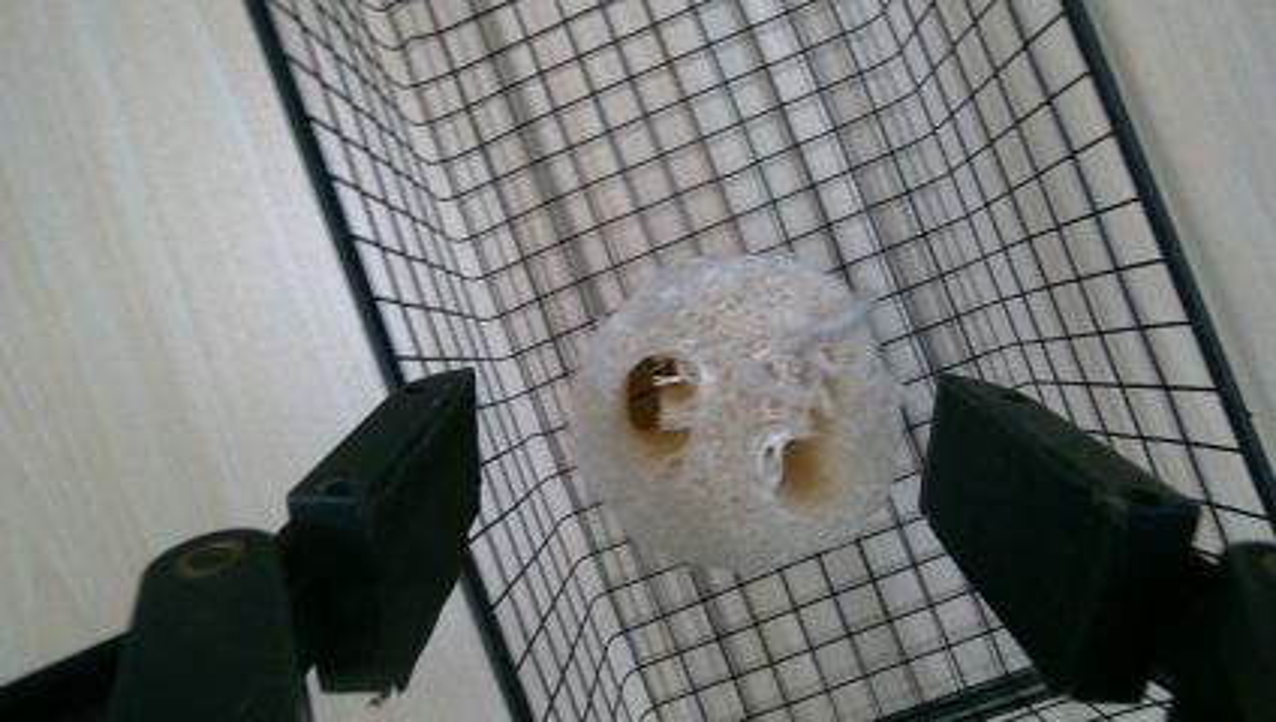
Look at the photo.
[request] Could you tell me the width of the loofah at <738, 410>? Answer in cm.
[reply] 5.9 centimeters
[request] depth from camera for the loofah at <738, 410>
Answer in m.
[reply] 0.119 meters
